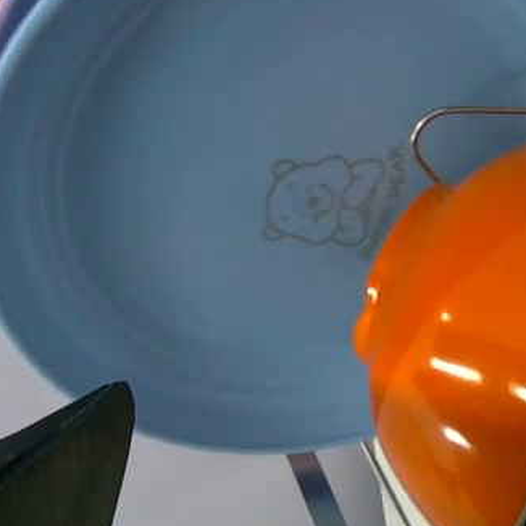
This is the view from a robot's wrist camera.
To bring the blue plate at (273, 155) to the orange bowl at (515, 349), should the robot move it toward the left or the right side of the image?
=> Right.
As seen in the frame, should the blue plate at (273, 155) be carried up or down to reach the orange bowl at (515, 349)?
=> Down.
Against the blue plate at (273, 155), is the orange bowl at (515, 349) nearer to or farther from the camera? Reply closer or farther.
=> Closer.
